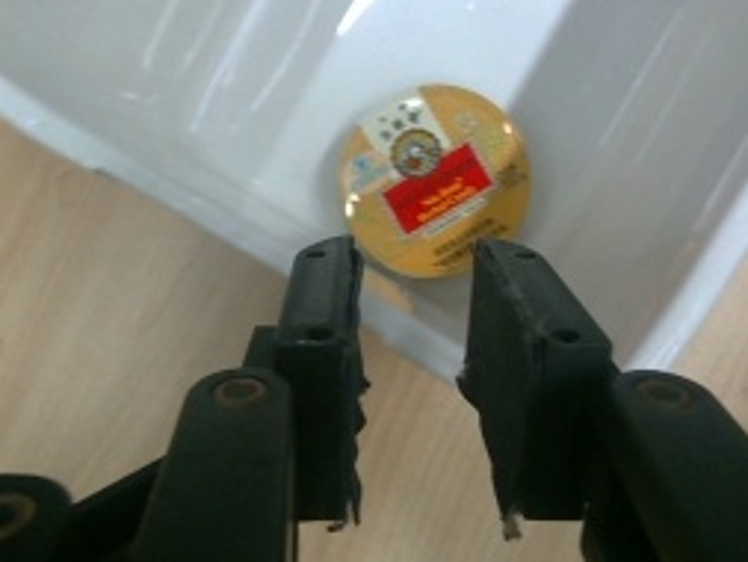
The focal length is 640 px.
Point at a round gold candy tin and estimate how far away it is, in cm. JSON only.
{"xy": [436, 164], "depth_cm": 22.5}
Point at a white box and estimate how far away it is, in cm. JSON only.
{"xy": [187, 42], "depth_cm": 25.2}
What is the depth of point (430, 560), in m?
0.261
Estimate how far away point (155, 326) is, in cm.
26.9
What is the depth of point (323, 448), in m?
0.082
